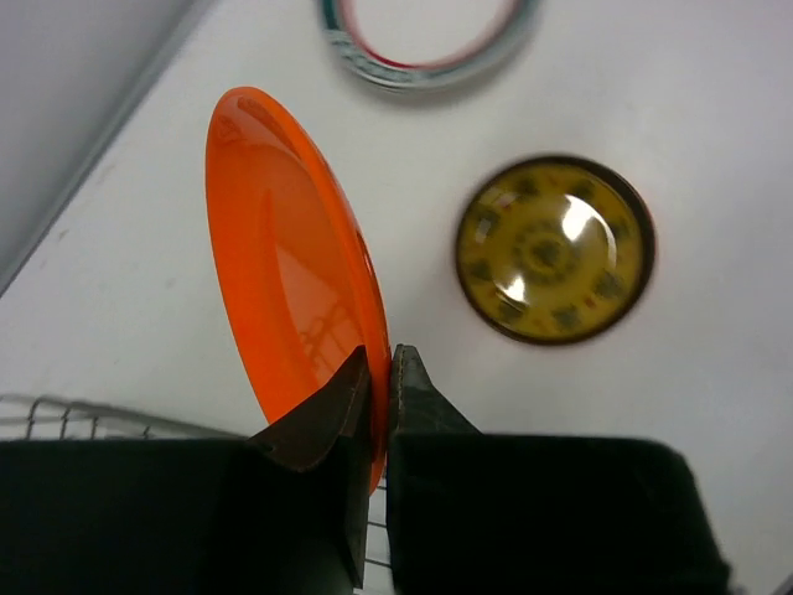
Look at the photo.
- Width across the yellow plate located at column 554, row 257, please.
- About 6 inches, judging by the image.
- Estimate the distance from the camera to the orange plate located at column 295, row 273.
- It's roughly 8 inches from the lens.
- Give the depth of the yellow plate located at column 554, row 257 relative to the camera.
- 15 inches, roughly.
